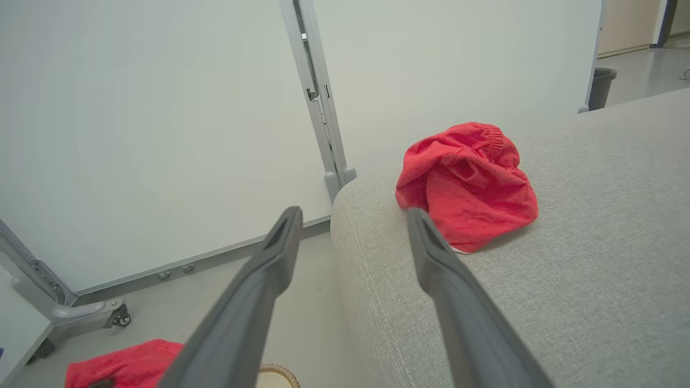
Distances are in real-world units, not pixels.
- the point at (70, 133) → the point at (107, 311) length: 0.525 meters
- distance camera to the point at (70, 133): 0.667 meters
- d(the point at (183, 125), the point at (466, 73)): 0.861 meters
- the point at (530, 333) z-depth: 0.202 meters
